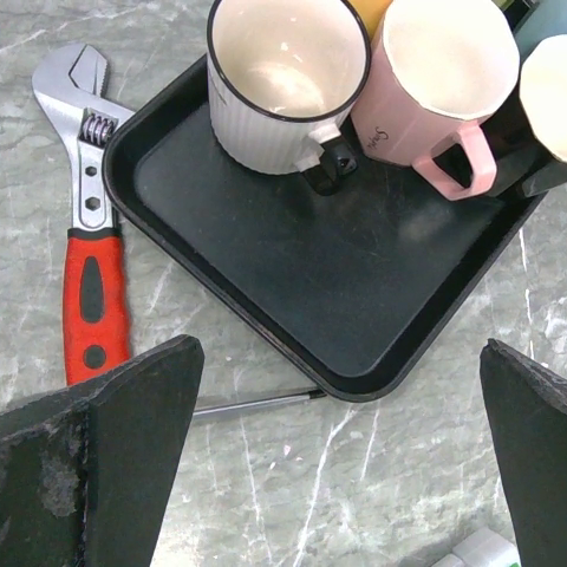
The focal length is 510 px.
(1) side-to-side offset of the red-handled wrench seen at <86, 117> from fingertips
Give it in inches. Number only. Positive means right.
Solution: -6.6
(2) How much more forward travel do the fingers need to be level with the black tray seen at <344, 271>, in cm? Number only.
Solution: 15.7
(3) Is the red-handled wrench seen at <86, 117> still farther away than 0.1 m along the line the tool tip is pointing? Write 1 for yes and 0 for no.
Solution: 1
